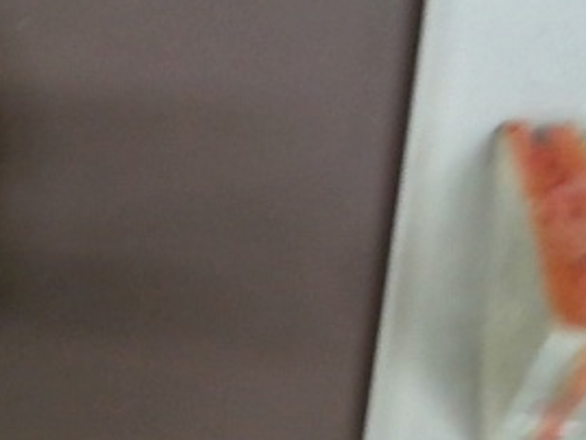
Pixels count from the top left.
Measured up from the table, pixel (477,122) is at 0 centimetres.
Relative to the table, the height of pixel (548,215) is 5 centimetres.
